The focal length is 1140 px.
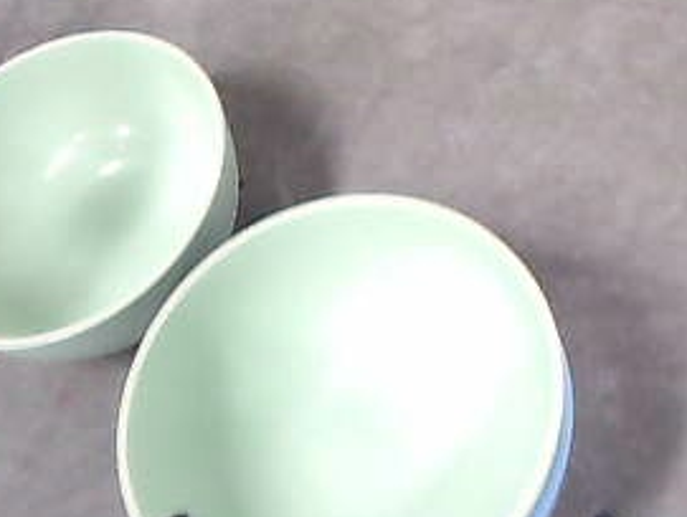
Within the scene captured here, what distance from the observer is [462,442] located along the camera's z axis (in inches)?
14.22

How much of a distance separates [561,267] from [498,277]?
0.07 meters

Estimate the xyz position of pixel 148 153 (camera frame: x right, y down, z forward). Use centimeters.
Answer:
(-8.0, -4.3, 47.6)

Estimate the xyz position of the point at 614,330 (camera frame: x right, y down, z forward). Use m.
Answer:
(0.092, 0.025, 0.385)

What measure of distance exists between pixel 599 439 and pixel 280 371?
110 mm

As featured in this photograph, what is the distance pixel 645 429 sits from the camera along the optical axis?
1.196 feet

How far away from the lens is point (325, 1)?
502 mm

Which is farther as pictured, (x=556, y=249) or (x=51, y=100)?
(x=51, y=100)

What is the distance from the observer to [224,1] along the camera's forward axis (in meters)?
0.52

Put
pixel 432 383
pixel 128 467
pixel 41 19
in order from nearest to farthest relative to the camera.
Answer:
pixel 128 467 → pixel 432 383 → pixel 41 19

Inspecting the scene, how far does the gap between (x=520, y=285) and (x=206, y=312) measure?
0.11 meters

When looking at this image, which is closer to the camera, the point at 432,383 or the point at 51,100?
the point at 432,383

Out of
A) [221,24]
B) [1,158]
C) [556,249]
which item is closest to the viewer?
[556,249]

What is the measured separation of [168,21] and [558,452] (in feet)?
1.00

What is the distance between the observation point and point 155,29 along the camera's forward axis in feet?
1.73

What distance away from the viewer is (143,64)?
1.480ft

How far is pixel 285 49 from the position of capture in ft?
1.63

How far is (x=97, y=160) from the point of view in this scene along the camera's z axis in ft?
1.59

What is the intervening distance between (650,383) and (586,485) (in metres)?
0.04

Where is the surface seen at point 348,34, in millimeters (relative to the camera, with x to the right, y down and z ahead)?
(2, -94, 488)

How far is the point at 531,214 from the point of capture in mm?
418

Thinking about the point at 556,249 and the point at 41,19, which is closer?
the point at 556,249

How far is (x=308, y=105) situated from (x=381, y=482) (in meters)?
0.18
